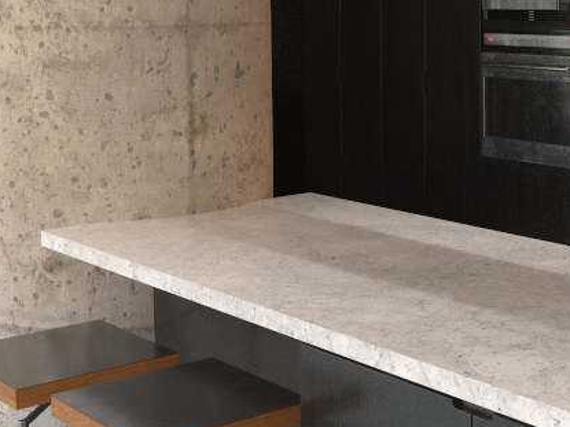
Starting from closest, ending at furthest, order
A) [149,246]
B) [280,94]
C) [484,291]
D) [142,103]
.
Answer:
[484,291]
[149,246]
[142,103]
[280,94]

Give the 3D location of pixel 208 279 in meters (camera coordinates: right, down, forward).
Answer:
(-0.19, 0.16, 3.09)

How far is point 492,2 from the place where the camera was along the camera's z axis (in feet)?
19.4

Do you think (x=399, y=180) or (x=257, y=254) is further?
(x=399, y=180)

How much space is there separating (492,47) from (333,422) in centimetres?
364

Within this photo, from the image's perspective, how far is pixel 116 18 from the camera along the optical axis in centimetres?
377

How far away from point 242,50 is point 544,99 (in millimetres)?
2169

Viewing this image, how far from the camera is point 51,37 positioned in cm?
379

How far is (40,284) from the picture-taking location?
3953 mm

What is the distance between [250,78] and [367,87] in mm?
2777

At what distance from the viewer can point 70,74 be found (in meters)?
3.80

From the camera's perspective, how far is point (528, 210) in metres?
5.88

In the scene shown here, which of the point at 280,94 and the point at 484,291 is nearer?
the point at 484,291

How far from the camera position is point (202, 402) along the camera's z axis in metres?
2.96

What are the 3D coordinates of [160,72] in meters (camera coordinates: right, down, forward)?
(-0.39, -0.44, 3.84)

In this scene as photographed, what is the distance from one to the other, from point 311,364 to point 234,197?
4.76ft

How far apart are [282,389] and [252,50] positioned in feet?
4.67

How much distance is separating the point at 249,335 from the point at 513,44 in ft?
9.34

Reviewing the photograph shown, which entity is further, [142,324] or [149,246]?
[142,324]

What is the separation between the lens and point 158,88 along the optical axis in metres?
3.84

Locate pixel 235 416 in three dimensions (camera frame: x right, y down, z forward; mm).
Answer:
(-108, 458, 2858)

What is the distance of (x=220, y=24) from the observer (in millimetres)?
3927

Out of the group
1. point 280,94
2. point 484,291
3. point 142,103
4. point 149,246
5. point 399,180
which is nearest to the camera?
point 484,291
